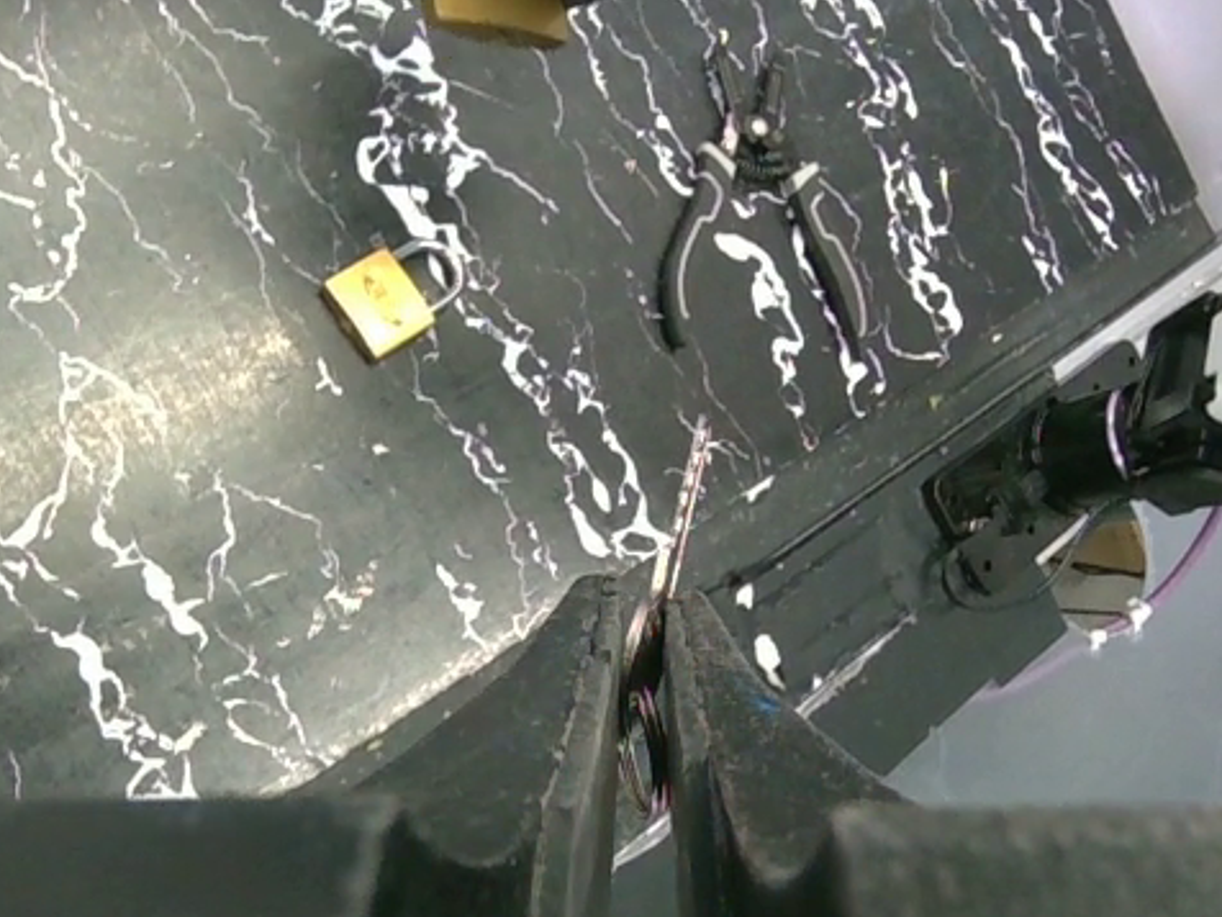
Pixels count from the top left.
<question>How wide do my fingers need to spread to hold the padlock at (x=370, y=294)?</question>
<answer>1.5 inches</answer>
